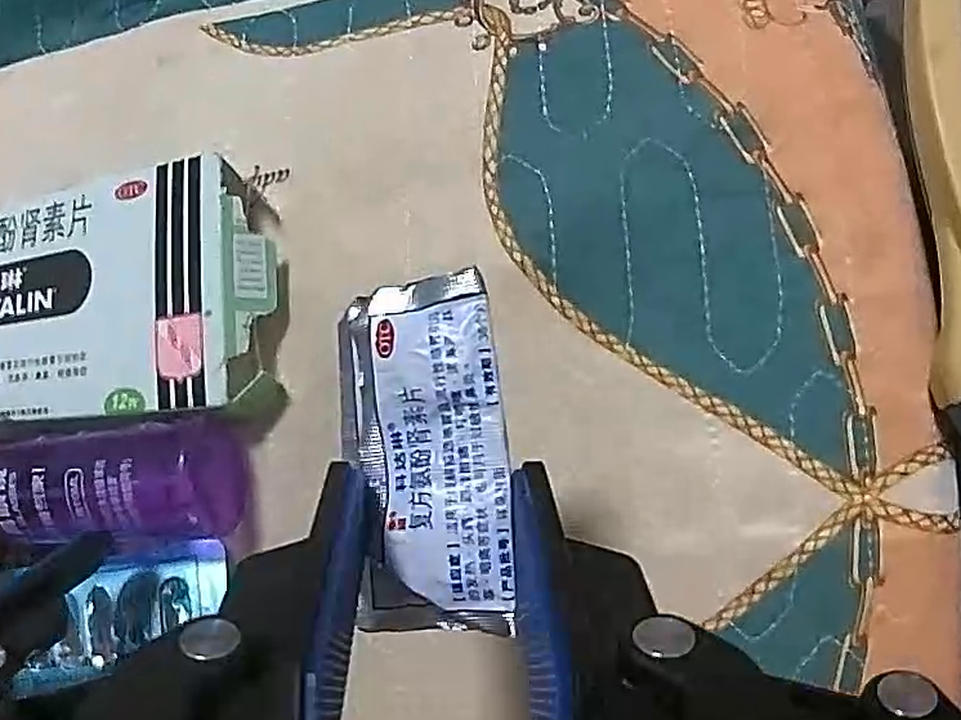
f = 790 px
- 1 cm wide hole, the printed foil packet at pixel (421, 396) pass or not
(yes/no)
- No
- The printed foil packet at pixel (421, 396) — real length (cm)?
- About 5.6 cm
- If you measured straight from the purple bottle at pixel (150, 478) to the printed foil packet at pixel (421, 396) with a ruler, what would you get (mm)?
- About 97 mm
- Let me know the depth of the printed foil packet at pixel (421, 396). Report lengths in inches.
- About 4.9 in
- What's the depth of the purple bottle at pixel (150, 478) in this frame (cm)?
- About 18.5 cm
